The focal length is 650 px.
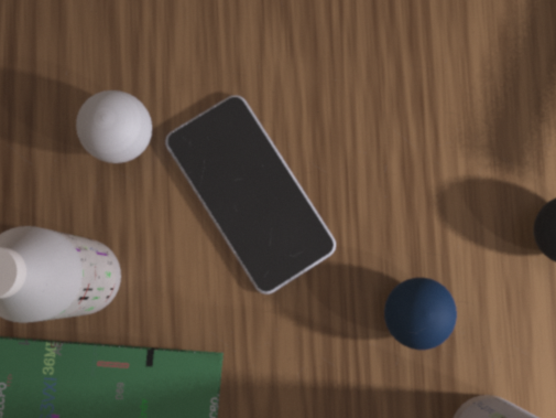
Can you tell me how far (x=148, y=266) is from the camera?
544mm

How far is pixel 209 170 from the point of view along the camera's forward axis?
21.41 inches

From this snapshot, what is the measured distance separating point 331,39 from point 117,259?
10.18 inches

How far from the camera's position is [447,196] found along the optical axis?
1.784ft

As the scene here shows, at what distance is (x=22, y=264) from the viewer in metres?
0.394

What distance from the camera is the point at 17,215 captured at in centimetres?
55.2

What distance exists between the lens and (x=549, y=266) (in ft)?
1.753

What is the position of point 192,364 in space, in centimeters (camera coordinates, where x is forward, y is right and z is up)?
(51.8, -6.7, -12.2)

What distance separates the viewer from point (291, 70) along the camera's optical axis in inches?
22.06

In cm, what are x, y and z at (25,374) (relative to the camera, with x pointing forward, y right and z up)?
(52.1, -19.5, -12.8)

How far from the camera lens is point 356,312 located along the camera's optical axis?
535 millimetres
